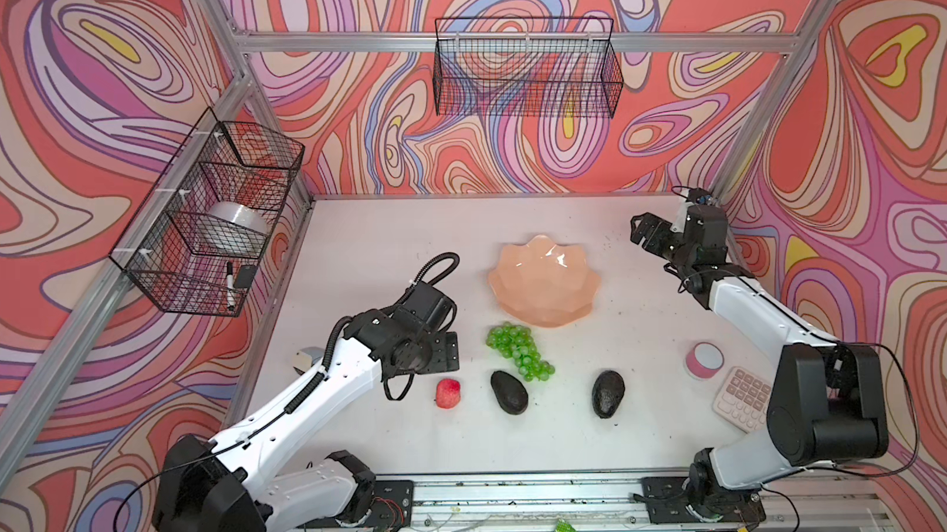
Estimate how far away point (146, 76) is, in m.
0.70
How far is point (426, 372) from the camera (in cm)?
71.6
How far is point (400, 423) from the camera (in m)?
0.85
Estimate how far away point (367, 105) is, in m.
1.06
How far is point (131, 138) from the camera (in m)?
0.67
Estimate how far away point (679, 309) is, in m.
1.01
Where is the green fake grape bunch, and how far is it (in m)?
(517, 342), 0.900 m
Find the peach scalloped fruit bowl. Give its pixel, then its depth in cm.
(546, 284), 103.3 cm
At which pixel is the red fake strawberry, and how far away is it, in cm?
(446, 396), 82.5 cm
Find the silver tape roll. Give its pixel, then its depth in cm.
(237, 226), 71.0 cm
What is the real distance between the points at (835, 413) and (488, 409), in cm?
57.0
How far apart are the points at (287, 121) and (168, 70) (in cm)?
32.2
